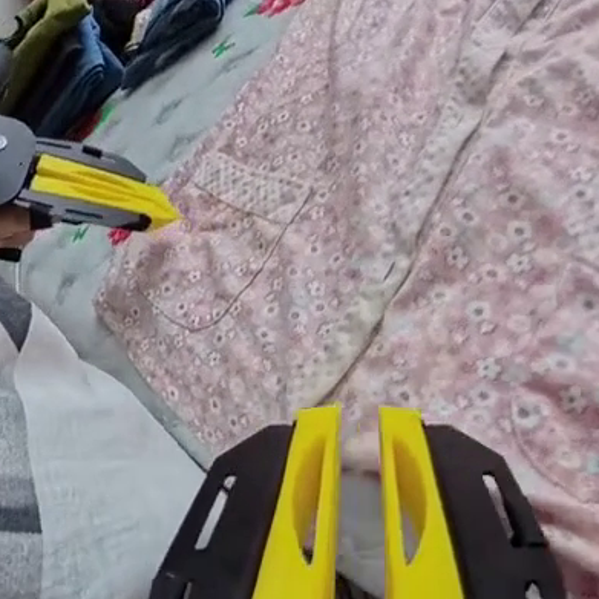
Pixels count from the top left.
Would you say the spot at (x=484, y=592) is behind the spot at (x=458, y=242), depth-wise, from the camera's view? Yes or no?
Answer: No
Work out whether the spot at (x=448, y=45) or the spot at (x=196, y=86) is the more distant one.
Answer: spot at (x=196, y=86)
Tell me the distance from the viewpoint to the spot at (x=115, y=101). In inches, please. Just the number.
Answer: 26.6
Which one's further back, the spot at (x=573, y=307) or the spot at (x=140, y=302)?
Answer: spot at (x=140, y=302)
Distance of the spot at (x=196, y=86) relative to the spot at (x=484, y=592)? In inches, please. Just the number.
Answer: 22.4
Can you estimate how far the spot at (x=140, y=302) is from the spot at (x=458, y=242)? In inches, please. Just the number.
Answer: 10.0
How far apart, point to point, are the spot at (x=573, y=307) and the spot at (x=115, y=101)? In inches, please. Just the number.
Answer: 29.4
